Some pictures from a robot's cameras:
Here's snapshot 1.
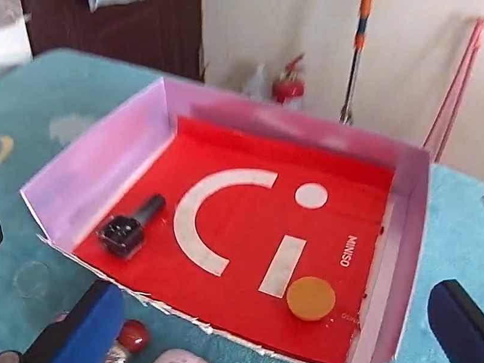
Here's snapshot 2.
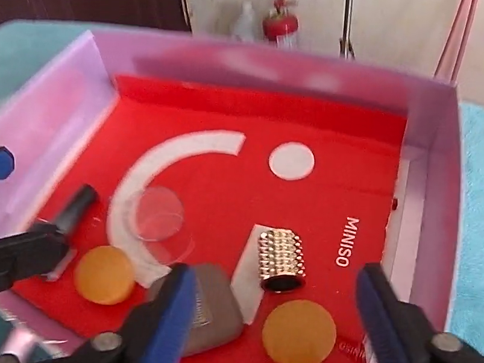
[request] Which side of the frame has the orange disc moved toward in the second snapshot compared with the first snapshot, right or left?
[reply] Left
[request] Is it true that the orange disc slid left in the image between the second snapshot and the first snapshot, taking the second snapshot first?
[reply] No
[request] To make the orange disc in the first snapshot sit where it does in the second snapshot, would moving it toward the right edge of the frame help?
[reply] No
